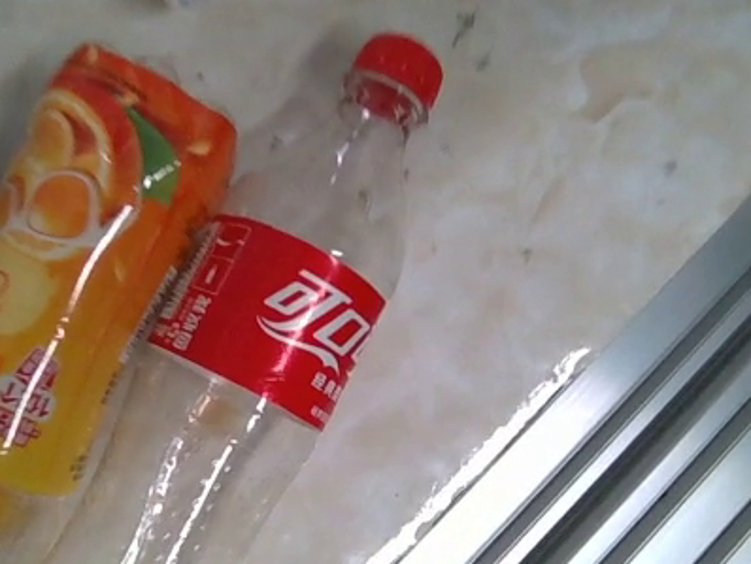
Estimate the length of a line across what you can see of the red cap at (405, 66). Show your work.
Physical size ≈ 2.8 cm
Edges: (367, 43), (440, 87)
Size in pixels = √((440 - 367)² + (87 - 43)²) = 85 px
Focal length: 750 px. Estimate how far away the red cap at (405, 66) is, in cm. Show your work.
Distance = focal length × physical size / size in pixels = 750 × 2.8 / 85 = 24.7 cm
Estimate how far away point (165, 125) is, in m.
0.212
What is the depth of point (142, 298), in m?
0.219
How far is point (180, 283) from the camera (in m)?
0.226
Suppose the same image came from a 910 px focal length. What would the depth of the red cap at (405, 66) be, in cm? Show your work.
Distance = focal length × physical size / size in pixels = 910 × 2.8 / 85 = 30.0 cm
